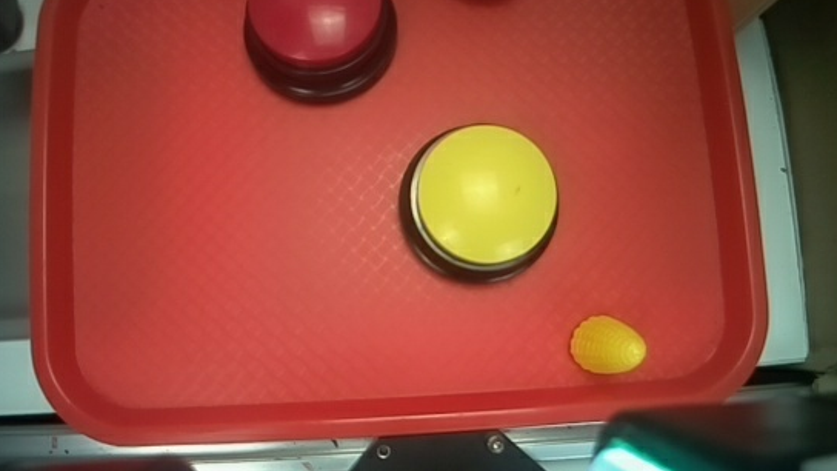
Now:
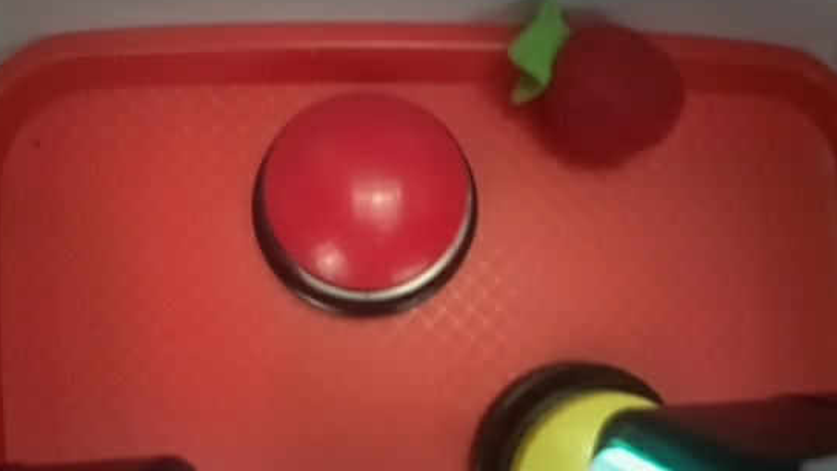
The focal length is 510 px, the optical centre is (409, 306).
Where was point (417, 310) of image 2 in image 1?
[361, 100]
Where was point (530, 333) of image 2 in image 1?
[441, 115]
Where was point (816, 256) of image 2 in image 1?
[668, 62]
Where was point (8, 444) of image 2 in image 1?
[76, 203]
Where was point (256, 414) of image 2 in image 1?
[248, 174]
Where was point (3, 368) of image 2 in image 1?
[75, 152]
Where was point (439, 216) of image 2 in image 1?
[362, 13]
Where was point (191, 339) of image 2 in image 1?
[204, 125]
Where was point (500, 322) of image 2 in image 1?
[420, 108]
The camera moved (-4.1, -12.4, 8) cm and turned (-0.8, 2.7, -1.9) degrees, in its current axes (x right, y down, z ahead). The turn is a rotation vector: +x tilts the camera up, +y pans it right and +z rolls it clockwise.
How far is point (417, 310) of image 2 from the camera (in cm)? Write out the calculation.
In image 1: (361, 100)
Lens distortion: small
Corrected for the turn = (361, 100) rotated by (0.8, -2.7, 1.9) degrees = (343, 89)
Shift in y = 89 - 310 = -221 px
Pixels from centre = 89 - 306 = -217 px
Depth = (focal length * move down - pixels from centre * move ahead) / shift = (510 * (-12.4) - (-217) * 8) / (-221) = (-6324 - (-1736)) / (-221) = -4588 / (-221) = 20.8 cm
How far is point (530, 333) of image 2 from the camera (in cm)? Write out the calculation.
In image 1: (441, 115)
Lens distortion: small
Corrected for the turn = (441, 115) rotated by (0.8, -2.7, 1.9) degrees = (423, 108)
Shift in y = 108 - 333 = -225 px
Pixels from centre = 108 - 306 = -198 px
Depth = (focal length * move down - pixels from centre * move ahead) / shift = (510 * (-12.4) - (-198) * 8) / (-225) = (-6324 - (-1584)) / (-225) = -4740 / (-225) = 21.1 cm
